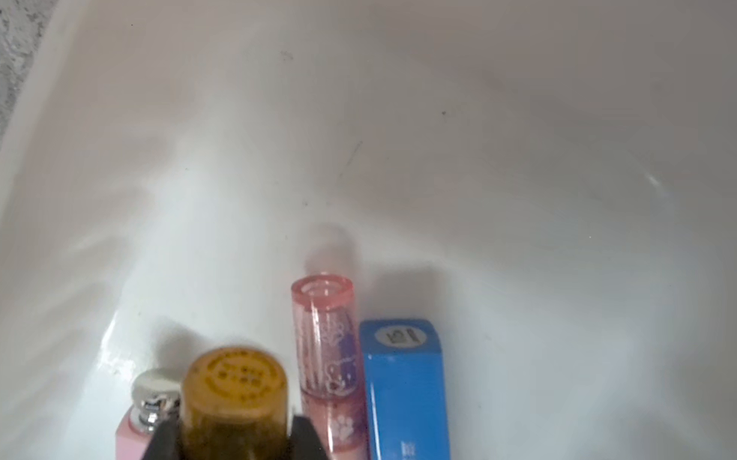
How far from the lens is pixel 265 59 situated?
5.34 inches

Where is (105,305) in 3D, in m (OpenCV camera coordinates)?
(-0.083, 0.023, 0.149)

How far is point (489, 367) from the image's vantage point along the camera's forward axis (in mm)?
154

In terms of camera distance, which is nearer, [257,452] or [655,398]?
[257,452]

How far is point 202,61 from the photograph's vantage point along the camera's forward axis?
13.5cm

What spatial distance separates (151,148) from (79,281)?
48 millimetres

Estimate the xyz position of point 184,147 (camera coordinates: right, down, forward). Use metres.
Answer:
(-0.054, -0.023, 0.139)

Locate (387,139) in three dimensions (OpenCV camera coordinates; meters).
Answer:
(0.004, -0.024, 0.142)

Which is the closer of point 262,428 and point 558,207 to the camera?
point 262,428

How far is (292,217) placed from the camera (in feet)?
0.474

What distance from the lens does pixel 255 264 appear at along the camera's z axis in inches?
5.78

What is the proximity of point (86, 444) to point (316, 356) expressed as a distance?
8.6 cm

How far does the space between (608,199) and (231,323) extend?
0.346 feet

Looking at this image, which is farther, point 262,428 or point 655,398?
point 655,398

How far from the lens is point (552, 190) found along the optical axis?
0.479ft

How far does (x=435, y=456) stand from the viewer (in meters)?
0.138

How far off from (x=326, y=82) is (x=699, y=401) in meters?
0.121

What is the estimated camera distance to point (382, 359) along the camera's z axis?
13.2cm

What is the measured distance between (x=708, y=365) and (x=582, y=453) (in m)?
0.037

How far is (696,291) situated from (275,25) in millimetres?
124

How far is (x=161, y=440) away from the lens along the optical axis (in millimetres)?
85
